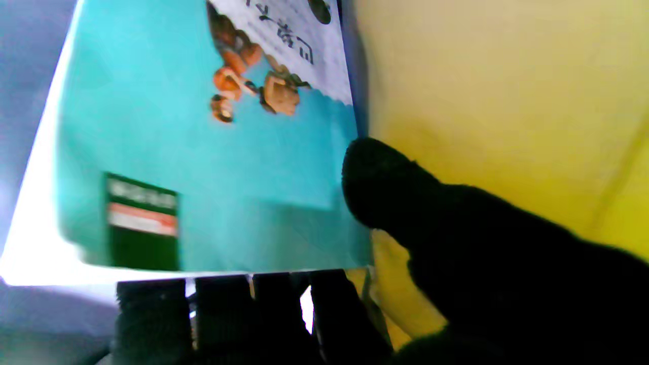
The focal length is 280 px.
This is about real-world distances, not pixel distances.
Question: Next, the distance between the spot at pixel (35, 47) and the spot at pixel (66, 349). Tell me briefly.
Answer: 0.134 metres or so.

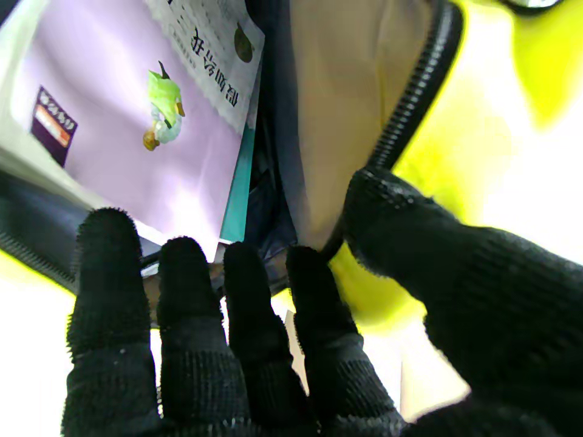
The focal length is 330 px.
Question: Next, the distance between the spot at pixel (56, 331) and the spot at pixel (437, 248). Tell me briefly.
Answer: 0.204 metres or so.

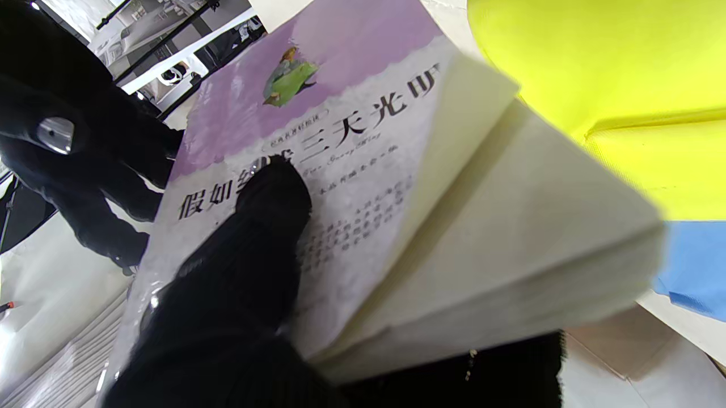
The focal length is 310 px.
Question: Next, the distance between the spot at pixel (123, 189) and the spot at pixel (114, 106). Tell me briefly.
Answer: 0.057 metres or so.

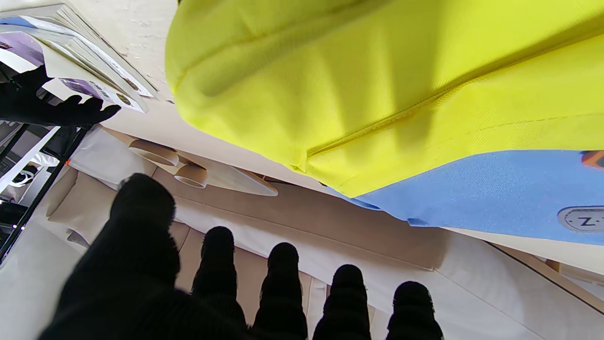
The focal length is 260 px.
Question: Next, the distance between the spot at pixel (530, 21) and the spot at pixel (551, 46). Tell me briefly.
Answer: 0.015 metres or so.

